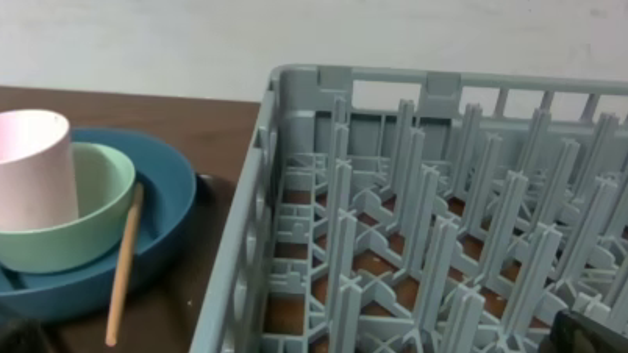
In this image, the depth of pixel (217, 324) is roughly 7.4 in.
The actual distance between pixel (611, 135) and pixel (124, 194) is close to 15.6 in.
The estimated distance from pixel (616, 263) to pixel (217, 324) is 12.3 in.
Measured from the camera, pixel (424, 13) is 22.4 in away.
